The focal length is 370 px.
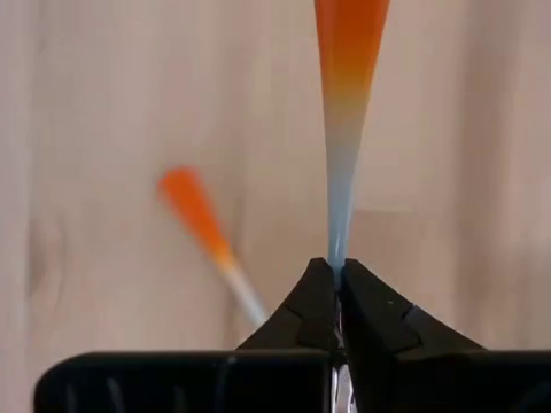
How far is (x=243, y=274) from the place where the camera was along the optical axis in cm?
18.1

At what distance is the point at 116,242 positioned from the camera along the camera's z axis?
173mm

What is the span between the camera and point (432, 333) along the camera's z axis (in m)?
0.062

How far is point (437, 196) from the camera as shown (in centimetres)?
19.1

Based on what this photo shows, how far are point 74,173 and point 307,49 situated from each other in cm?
11.9

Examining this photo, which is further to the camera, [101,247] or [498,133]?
[498,133]

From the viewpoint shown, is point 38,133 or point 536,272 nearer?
point 38,133

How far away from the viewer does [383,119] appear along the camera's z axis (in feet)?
0.603

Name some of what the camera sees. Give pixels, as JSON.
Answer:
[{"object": "orange-handled utensil", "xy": [344, 103]}]

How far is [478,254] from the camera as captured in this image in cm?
19.6

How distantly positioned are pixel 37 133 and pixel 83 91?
0.086 ft

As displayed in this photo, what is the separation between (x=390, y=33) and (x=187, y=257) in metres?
0.147

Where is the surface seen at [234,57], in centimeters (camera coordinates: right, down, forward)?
(-1.8, -6.8, 17.3)

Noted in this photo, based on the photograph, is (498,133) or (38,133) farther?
(498,133)

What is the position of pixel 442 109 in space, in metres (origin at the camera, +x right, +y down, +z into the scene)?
(0.087, -0.050, 0.187)

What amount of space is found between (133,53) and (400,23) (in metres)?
0.127

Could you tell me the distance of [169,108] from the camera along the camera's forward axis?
0.562ft

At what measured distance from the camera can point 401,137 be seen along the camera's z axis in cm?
18.6
